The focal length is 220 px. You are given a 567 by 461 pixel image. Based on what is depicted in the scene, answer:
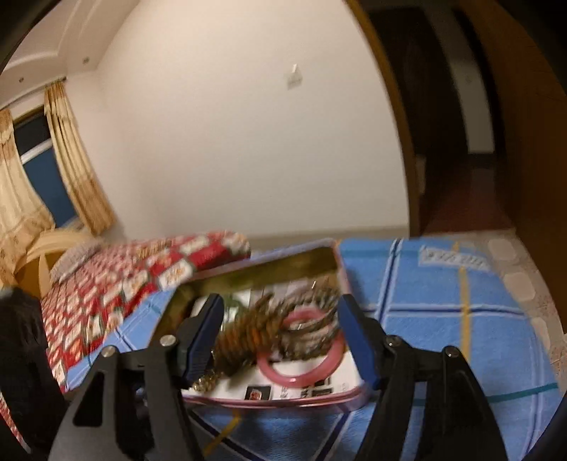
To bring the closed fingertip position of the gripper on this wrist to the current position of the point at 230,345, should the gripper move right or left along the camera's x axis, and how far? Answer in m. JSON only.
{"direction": "left", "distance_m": 0.043}

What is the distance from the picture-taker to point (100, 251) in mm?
1356

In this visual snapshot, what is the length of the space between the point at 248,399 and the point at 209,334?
4.28 inches

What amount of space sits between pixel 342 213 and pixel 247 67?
1037mm

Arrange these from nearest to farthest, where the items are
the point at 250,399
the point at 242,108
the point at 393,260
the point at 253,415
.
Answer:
the point at 253,415
the point at 250,399
the point at 393,260
the point at 242,108

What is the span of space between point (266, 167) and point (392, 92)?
33.11 inches

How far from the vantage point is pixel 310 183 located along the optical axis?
3.979ft

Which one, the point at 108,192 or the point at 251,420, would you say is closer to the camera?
the point at 251,420

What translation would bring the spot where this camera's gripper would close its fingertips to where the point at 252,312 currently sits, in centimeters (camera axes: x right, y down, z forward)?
(-2.5, 3.3, 7.5)

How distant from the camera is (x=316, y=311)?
7.77 inches

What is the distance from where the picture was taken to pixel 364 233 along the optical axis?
125.4 cm

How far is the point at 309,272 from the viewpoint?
236mm

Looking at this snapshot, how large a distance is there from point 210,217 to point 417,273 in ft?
5.44

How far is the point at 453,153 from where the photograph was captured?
1734mm

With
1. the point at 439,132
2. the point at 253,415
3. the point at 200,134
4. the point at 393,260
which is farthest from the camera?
the point at 439,132

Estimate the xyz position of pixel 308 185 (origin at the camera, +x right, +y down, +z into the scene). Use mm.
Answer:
(182, -329, 1222)

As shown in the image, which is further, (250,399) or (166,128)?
(166,128)

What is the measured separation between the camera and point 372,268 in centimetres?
21.1

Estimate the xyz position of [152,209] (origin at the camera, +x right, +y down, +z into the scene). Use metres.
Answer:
(-1.277, -0.333, 1.942)

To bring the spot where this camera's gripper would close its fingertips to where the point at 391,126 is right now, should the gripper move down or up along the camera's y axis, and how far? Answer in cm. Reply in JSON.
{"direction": "up", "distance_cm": 60.6}

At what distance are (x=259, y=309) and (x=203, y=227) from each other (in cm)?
169.0

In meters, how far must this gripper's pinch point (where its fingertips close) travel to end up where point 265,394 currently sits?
0.09

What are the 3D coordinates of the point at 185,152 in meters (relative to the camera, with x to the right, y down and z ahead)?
(-0.678, -0.664, 1.409)

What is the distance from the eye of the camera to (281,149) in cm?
115.6

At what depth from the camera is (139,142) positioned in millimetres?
1512

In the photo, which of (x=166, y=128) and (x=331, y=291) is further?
(x=166, y=128)

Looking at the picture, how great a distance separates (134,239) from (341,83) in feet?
7.69
